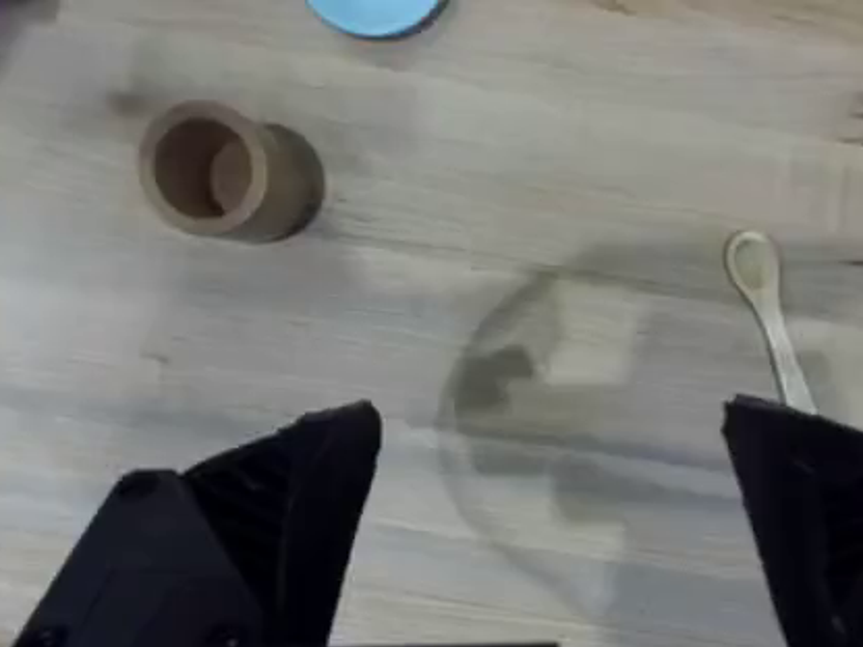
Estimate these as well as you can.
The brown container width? 53 millimetres
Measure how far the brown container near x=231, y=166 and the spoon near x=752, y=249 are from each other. 273 millimetres
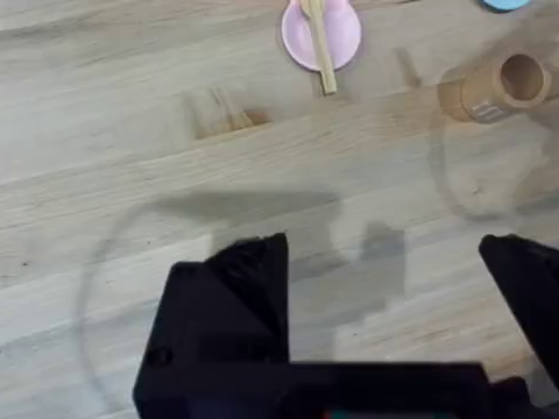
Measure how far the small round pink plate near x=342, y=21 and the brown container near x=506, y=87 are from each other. 175 millimetres
